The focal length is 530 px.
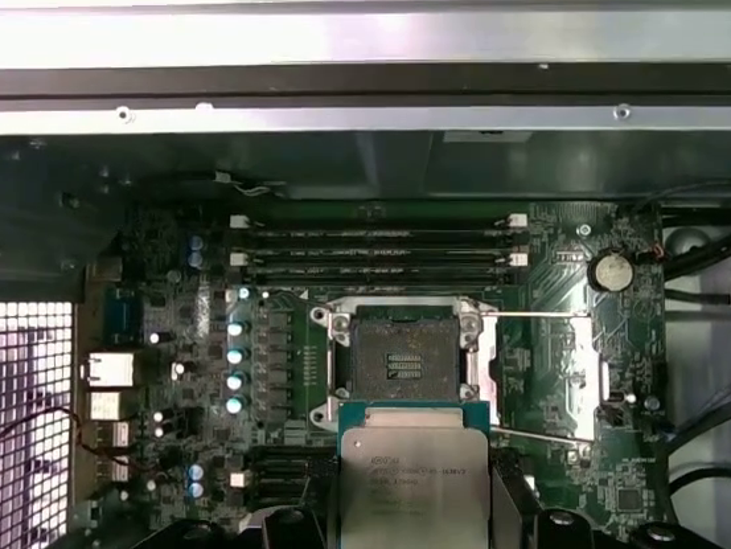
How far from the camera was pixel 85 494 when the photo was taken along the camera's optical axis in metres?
0.27

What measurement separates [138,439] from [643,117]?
0.919ft

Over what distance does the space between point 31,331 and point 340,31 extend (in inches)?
9.08

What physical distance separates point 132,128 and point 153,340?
0.546ft

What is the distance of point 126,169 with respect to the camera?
0.23 metres

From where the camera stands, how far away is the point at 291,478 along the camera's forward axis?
0.28 metres

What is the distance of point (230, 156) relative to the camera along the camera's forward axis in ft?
0.72

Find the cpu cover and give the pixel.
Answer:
(583, 385)

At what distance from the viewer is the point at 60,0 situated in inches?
12.69

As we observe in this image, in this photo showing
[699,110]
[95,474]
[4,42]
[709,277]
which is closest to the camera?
[699,110]

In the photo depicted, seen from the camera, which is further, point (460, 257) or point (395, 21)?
point (395, 21)

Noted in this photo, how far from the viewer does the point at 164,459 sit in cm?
28.8

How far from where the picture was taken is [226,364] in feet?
0.96

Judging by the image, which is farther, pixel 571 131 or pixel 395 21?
pixel 395 21

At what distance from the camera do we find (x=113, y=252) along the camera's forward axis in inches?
10.91

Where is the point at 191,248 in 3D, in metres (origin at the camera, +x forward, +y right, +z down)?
(0.291, -0.096, -0.015)

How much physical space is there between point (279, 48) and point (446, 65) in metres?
0.20

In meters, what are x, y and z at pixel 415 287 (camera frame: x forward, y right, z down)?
(0.288, 0.028, 0.007)
